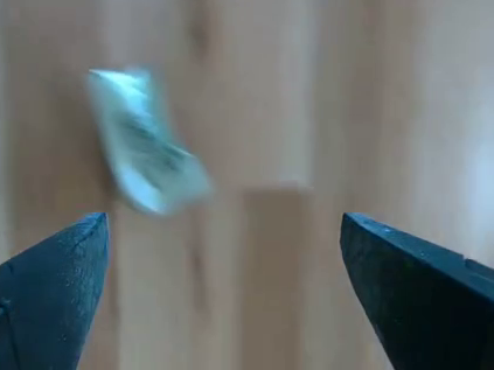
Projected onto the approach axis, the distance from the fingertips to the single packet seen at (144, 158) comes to 0.052 m.
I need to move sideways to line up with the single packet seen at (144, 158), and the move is 0.032 m to the left.
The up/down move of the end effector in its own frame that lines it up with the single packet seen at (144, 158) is 0.002 m up.
